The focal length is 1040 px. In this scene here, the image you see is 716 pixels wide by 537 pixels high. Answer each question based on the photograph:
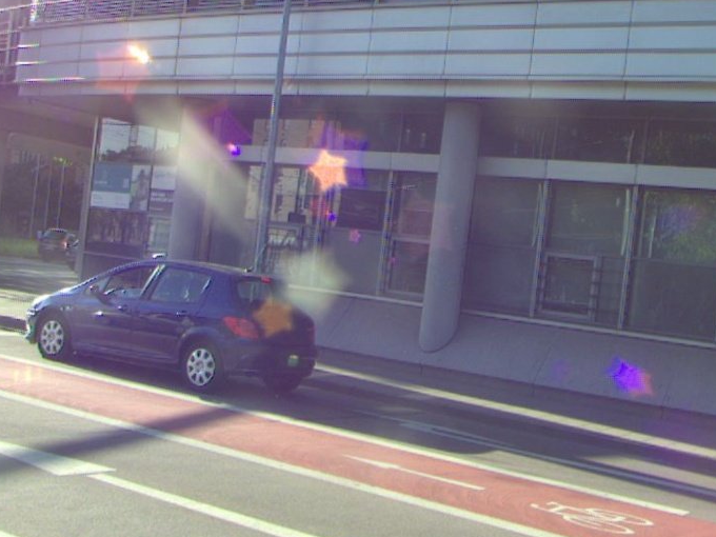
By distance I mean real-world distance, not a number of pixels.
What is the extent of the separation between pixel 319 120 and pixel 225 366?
8.17 meters

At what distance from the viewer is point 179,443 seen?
899 cm

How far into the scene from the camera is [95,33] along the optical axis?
71.2ft

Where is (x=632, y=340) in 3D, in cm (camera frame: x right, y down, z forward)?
(415, 105, 1538)

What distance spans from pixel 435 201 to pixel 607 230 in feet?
9.17

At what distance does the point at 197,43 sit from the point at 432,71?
529cm

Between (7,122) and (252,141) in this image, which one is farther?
(7,122)

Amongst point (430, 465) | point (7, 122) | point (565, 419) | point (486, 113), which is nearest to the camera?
point (430, 465)

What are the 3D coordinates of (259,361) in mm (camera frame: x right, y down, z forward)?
(-1134, 1043, 12179)

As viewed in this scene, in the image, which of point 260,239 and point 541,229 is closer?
point 541,229

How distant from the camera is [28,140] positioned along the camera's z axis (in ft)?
97.0

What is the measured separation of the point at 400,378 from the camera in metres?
15.9

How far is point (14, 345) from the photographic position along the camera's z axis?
15.2 m

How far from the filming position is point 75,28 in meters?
22.1

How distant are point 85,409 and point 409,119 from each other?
9529 mm

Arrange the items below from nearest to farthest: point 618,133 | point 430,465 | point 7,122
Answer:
point 430,465, point 618,133, point 7,122

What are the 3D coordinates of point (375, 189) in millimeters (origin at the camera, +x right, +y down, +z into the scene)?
(348, -1390, 18924)

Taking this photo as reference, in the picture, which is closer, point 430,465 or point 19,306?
point 430,465

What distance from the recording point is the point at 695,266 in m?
15.2

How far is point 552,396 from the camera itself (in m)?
15.4

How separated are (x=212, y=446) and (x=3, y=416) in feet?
6.10

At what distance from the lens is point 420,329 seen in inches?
673

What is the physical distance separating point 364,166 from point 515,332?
4.18 metres
